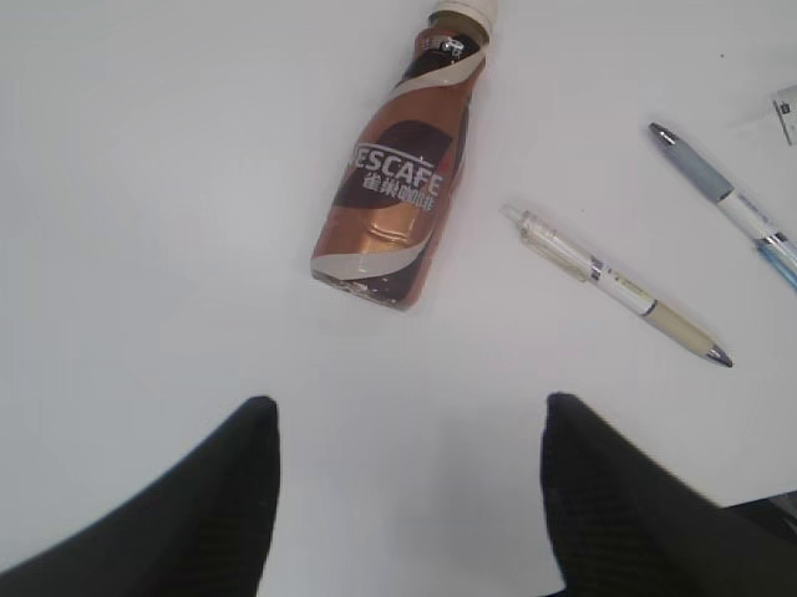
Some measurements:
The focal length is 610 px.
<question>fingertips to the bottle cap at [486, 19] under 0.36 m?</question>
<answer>Yes</answer>
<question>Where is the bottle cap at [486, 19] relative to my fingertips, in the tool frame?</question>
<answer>0.040 m right; 0.083 m up; 0.239 m forward</answer>
